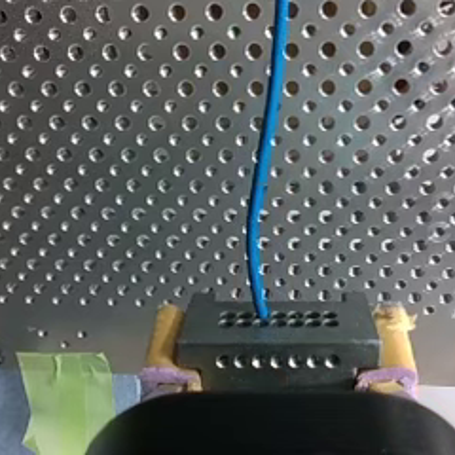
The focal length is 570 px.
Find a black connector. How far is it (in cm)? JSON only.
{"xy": [277, 340], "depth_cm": 12.0}
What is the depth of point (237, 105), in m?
0.329
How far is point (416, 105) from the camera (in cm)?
32.1
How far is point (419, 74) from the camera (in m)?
0.307
